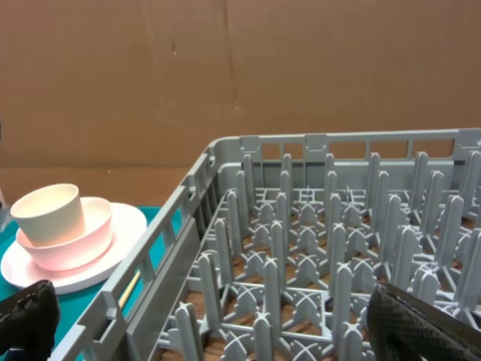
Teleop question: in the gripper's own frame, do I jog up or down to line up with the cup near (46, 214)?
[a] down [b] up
a
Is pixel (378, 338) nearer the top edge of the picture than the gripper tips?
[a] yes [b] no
b
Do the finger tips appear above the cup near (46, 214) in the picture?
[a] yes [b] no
b
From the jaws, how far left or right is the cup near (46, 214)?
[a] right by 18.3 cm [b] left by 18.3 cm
b
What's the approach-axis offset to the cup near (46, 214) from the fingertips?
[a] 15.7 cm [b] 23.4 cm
b
